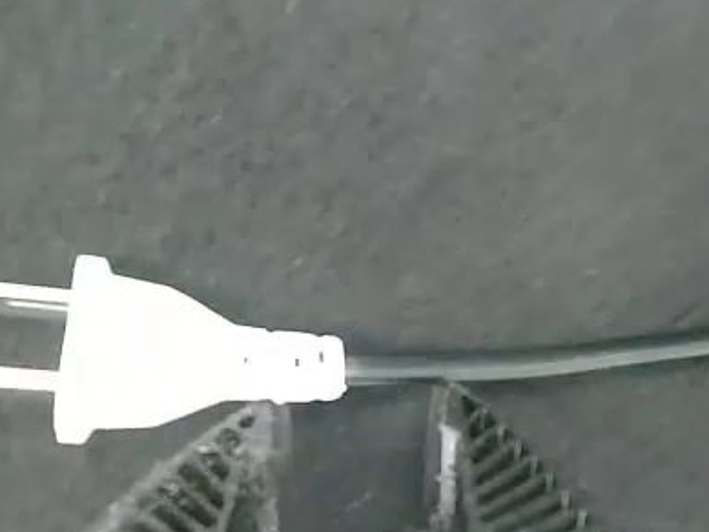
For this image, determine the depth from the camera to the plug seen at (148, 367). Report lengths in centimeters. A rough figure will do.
12 centimeters
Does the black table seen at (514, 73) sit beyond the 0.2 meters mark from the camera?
nope
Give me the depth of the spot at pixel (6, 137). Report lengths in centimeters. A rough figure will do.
11 centimeters
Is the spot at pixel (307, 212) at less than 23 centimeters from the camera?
yep
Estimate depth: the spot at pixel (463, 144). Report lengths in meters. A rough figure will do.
0.12 meters
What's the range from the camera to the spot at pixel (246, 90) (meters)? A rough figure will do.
0.12 meters
